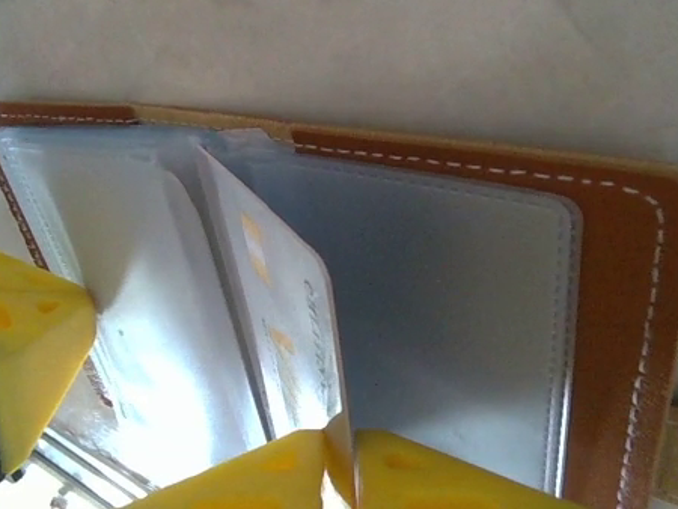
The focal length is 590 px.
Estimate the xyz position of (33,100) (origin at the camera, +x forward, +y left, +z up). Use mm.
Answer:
(138, 73, 37)

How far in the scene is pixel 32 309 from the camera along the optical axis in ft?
0.439

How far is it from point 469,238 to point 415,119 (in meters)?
0.020

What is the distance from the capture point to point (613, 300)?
85 millimetres

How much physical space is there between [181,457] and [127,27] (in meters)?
0.130

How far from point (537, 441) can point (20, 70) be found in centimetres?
13.6

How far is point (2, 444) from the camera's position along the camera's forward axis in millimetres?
126

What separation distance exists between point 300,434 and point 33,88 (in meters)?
0.104

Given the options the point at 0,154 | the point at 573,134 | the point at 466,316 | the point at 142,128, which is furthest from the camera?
the point at 0,154

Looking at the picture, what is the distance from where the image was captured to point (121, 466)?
0.248m

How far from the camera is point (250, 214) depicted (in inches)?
3.95

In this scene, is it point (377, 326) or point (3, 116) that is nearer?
point (377, 326)

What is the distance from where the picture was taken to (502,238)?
8.8 centimetres

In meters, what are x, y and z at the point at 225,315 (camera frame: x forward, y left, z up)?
(0.130, 0.025, -0.013)

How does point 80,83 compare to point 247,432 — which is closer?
point 80,83

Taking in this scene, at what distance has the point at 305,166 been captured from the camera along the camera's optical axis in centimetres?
10.0

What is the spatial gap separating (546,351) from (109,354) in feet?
0.402

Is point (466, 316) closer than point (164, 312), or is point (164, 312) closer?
point (466, 316)

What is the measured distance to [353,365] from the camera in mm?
121

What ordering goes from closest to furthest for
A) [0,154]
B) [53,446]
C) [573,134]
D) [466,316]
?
[573,134]
[466,316]
[0,154]
[53,446]

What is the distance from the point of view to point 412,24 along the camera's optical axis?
3.19 inches

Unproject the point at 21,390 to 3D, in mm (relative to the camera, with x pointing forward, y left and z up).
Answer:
(123, 66, -28)
